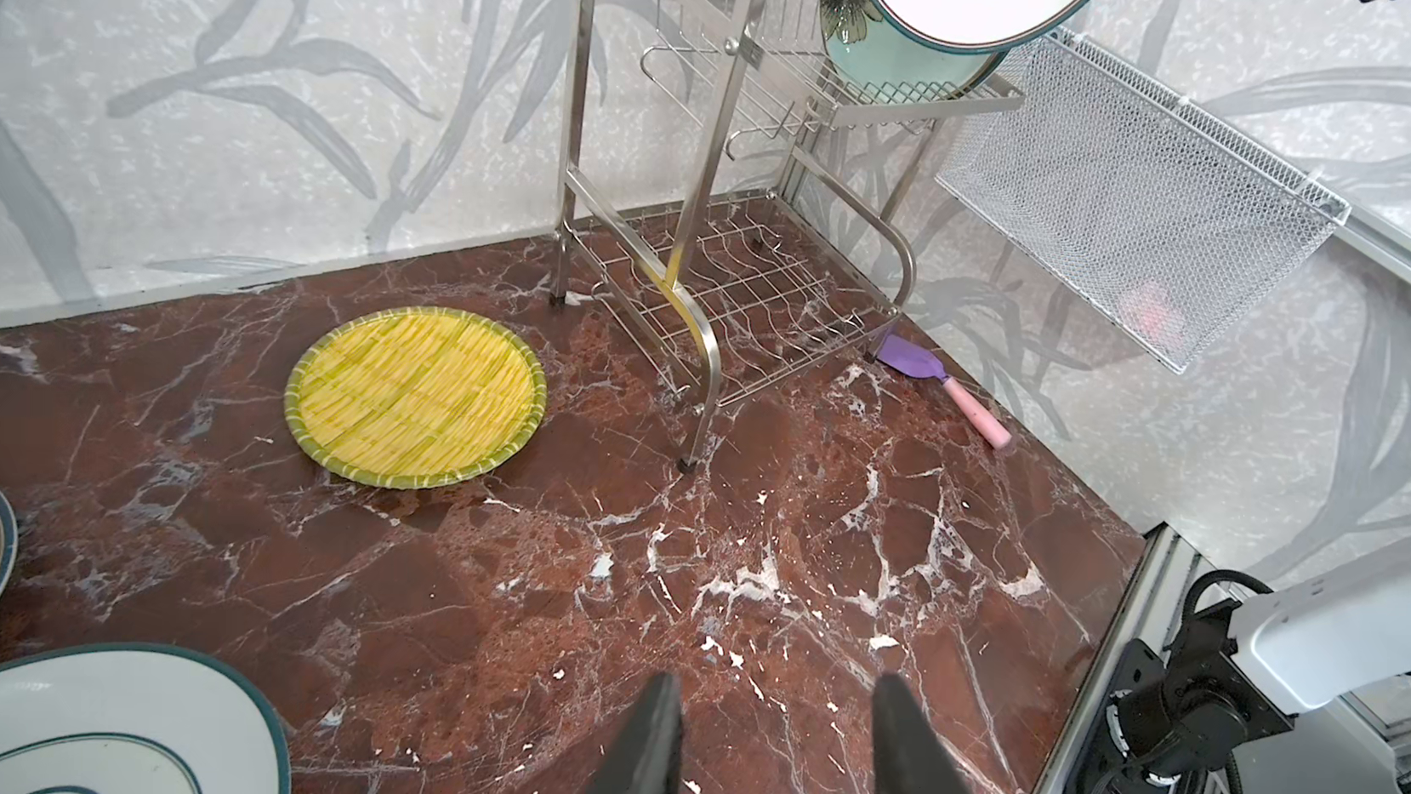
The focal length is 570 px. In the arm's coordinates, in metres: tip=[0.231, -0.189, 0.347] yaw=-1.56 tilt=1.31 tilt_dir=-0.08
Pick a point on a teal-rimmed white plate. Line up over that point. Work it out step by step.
Teal-rimmed white plate: pixel (128, 742)
Going straight down, the gripper lands: below the picture
Offset right in the picture ≈ -0.238 m
Offset up in the picture ≈ 0.068 m
Picture right, in the arm's axes = (cos(yaw), sin(yaw)) = (cos(-1.56), sin(-1.56)) = (0.011, -1.000)
Picture up, in the arm's axes = (-sin(yaw), cos(yaw)) = (1.000, 0.011)
Move = offset right · picture right + offset up · picture up = -0.238 · (0.011, -1.000) + 0.068 · (1.000, 0.011) = (0.065, 0.239) m
Goal = tip + move = (0.231, -0.189) + (0.065, 0.239) = (0.296, 0.050) m
Length of the move = √(0.065² + 0.239²) = 0.248 m
Lined up before moving (within 0.02 m)? 0.248 ≥ 0.02, so no
